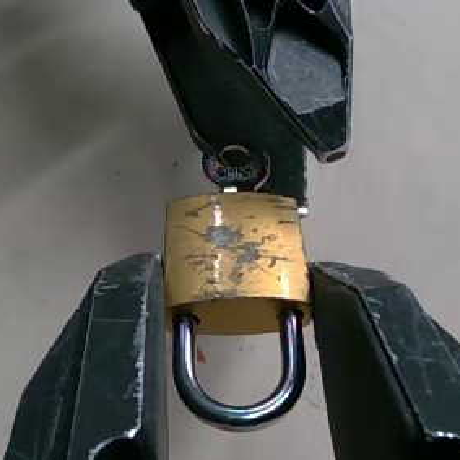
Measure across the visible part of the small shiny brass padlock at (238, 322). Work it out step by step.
Real size ≈ 4.1 cm
Edge pixels: (231, 194), (244, 430)
Apparent size = √((244 − 231)² + (430 − 194)²) = 236 px
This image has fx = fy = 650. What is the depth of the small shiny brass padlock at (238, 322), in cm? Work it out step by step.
Distance = focal length × real size ÷ apparent size = 650 × 4.1 ÷ 236 = 11.3 cm
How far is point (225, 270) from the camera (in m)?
0.102
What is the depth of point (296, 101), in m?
0.109
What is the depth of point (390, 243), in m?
0.213
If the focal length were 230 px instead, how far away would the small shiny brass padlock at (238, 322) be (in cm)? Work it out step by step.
Distance = focal length × real size ÷ apparent size = 230 × 4.1 ÷ 236 = 4.0 cm
